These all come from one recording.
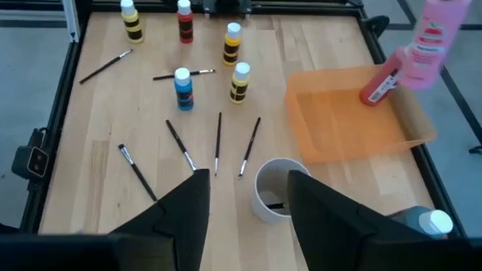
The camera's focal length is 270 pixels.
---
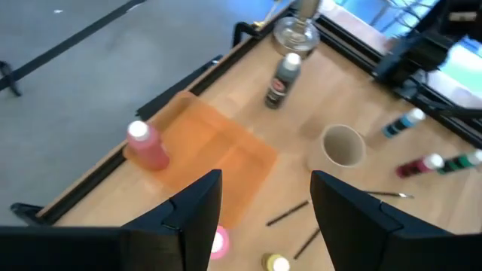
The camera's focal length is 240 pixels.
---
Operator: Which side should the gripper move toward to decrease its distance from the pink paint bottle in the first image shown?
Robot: right
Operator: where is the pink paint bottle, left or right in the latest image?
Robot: left
